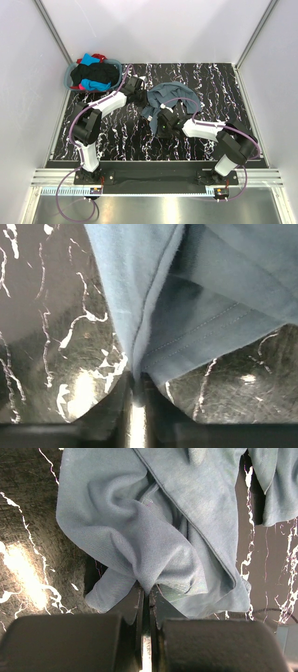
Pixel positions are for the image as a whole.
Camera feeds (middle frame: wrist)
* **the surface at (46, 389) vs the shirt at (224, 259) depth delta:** 10 cm
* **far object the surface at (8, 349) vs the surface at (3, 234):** the surface at (8, 349)
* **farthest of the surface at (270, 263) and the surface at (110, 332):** the surface at (110, 332)
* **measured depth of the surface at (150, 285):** 11 cm
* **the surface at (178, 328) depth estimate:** 14 cm
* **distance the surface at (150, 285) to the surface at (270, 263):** 5 cm
